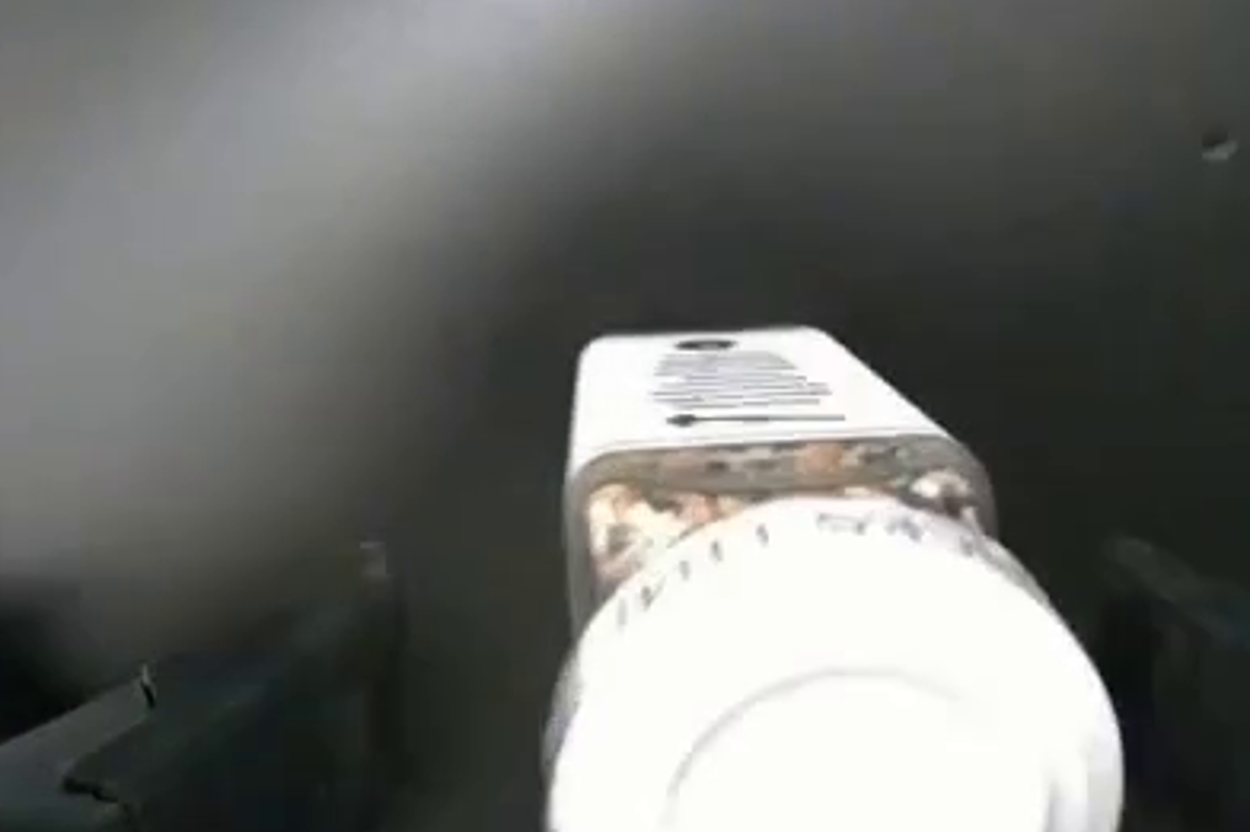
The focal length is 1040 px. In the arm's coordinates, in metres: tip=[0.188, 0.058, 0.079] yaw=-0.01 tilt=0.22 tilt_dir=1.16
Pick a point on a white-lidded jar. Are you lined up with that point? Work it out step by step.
White-lidded jar: at (833, 744)
Going straight down, the gripper lands at: (746, 597)
Error right in the picture: about 0.001 m
Error up in the picture: about -0.001 m
Picture right, in the arm's axes = (cos(yaw), sin(yaw)) = (cos(-0.01), sin(-0.01)) = (1.000, -0.010)
Picture up, in the arm's axes = (-sin(yaw), cos(yaw)) = (0.010, 1.000)
Move = error right * picture right + error up * picture up = 0.001 * (1.000, -0.010) + (-0.001) * (0.010, 1.000) = (0.001, -0.001) m
Target = tip + move = (0.188, 0.058) + (0.001, -0.001) = (0.189, 0.057) m
Distance to move = sqrt(0.001^2 + (-0.001)^2) = 0.001 m
Lined up (within 0.02 m)? 0.001 < 0.02, so yes
